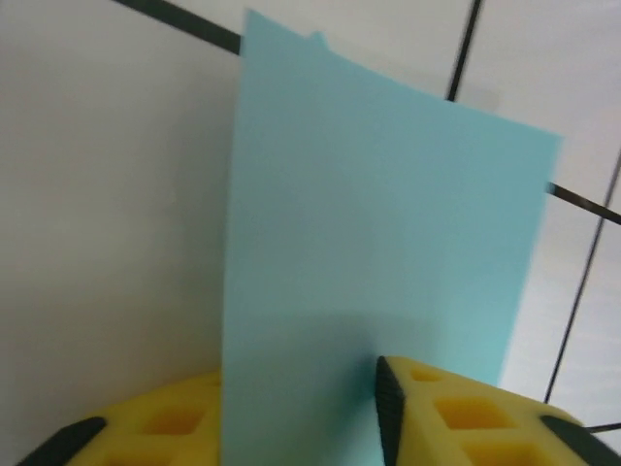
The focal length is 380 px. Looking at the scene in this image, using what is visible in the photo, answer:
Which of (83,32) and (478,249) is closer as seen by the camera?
(83,32)

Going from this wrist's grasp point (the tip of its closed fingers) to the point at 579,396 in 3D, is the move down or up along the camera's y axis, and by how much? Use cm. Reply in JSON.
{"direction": "down", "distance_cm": 4.0}

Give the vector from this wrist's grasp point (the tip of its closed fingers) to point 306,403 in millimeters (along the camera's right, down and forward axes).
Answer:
(-3, 8, 4)

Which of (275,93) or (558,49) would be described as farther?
(558,49)

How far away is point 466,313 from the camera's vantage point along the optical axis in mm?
125

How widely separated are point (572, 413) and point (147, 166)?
0.685ft

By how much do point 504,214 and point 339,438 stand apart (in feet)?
0.285

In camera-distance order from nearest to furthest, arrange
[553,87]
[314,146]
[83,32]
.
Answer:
[83,32] → [314,146] → [553,87]

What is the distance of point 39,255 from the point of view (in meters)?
0.067

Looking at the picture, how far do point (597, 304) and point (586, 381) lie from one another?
38 millimetres

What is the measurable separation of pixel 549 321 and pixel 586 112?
8.1 cm

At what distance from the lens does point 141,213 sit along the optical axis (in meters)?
0.074

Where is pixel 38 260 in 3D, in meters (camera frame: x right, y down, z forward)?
(-0.048, 0.004, 0.067)

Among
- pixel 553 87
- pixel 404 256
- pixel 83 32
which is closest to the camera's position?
pixel 83 32

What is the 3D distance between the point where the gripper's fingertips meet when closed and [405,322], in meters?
0.033

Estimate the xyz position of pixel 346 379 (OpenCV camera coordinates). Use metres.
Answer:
(0.010, 0.038, 0.103)

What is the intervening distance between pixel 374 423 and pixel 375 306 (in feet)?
0.124

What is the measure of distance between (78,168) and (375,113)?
0.065m

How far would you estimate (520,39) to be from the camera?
4.52 inches

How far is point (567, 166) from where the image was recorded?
0.454ft

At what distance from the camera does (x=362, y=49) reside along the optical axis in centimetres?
9.0

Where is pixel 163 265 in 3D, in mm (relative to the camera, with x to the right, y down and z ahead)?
(-30, 6, 78)

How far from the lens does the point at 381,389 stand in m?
0.092

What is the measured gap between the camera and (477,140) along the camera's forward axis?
11.2 cm

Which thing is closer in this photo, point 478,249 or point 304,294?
point 304,294

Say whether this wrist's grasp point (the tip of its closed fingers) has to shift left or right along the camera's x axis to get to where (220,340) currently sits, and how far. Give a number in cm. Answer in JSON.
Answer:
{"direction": "left", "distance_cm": 2.2}

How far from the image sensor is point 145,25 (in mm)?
69
